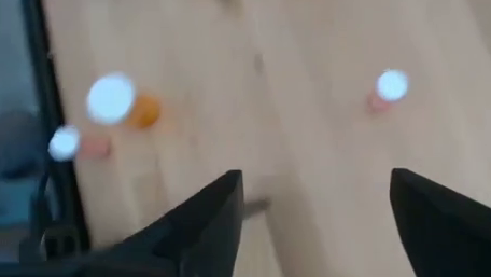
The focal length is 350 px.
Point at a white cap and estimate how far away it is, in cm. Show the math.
Location: (110, 100)
Opposite edges: (110, 73), (110, 124)
Size in the image = 124 − 73 = 51 px
True size ≈ 4.9 cm
Depth = focal length × true size ÷ size in the image = 350 × 4.9 ÷ 51 = 33.6 cm
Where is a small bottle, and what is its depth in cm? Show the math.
Location: (390, 91)
Opposite edges: (376, 86), (400, 99)
Size in the image = √((400 − 376)² + (99 − 86)²) = 27 px
True size ≈ 2.4 cm
Depth = focal length × true size ÷ size in the image = 350 × 2.4 ÷ 27 = 31.1 cm
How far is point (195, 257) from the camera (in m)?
0.065
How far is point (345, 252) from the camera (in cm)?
35.4
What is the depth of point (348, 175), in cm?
36.7
